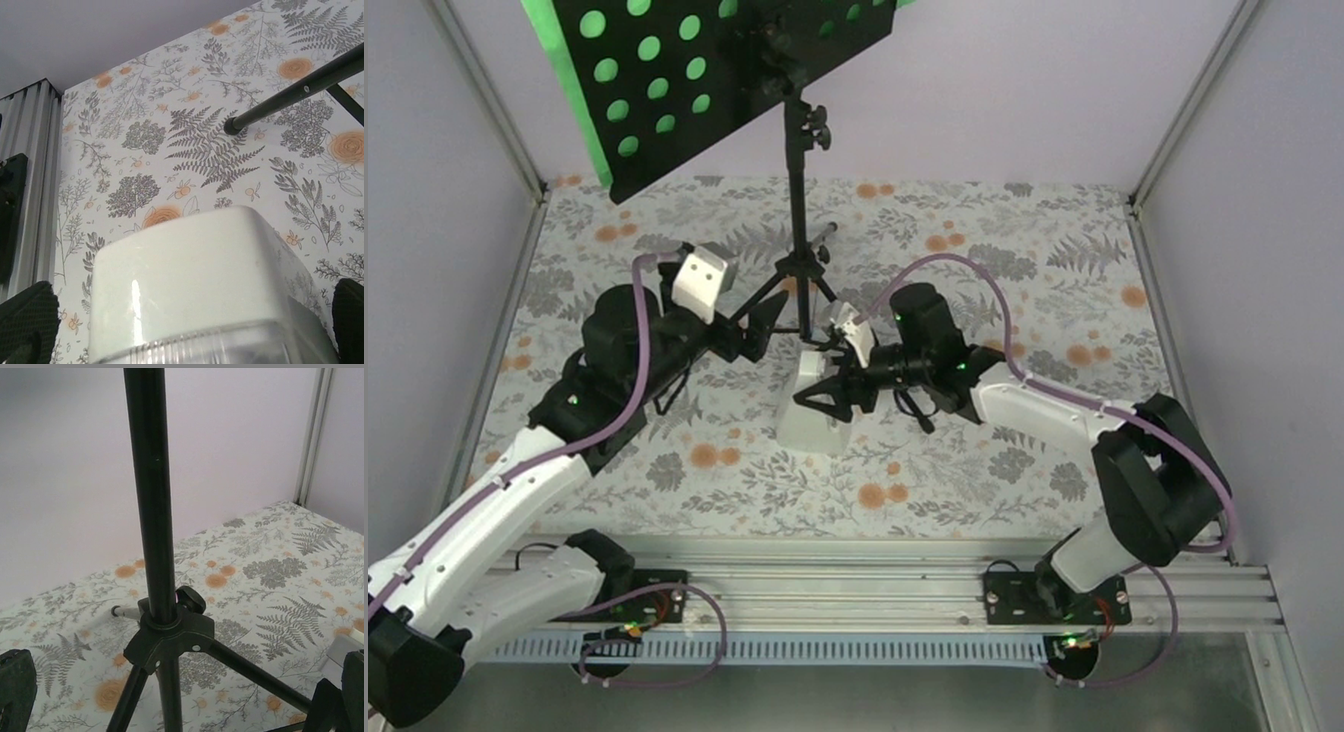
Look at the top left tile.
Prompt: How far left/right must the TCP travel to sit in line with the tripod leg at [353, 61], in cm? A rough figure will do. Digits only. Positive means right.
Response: +8

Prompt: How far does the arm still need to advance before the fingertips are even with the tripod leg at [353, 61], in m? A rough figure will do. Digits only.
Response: 0.11

